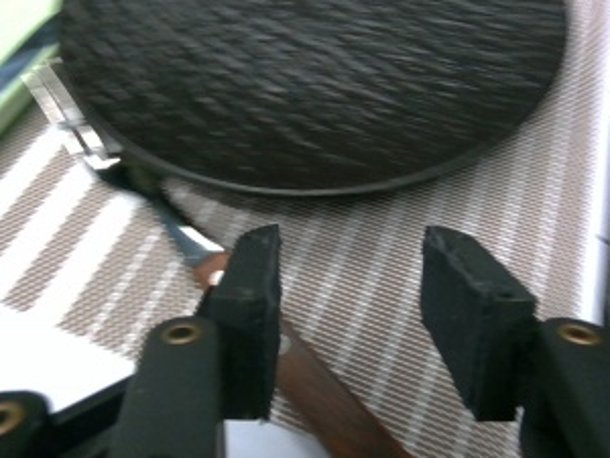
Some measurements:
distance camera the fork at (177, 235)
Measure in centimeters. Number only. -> 15.4
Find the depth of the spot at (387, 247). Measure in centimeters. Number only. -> 14.9
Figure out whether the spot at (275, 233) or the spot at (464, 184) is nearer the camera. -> spot at (275, 233)
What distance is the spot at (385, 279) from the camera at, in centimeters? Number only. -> 14.4
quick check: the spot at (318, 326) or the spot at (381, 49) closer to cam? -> spot at (318, 326)
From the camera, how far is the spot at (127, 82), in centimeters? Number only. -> 16.7
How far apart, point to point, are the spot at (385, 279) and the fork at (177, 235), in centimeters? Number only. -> 7.2
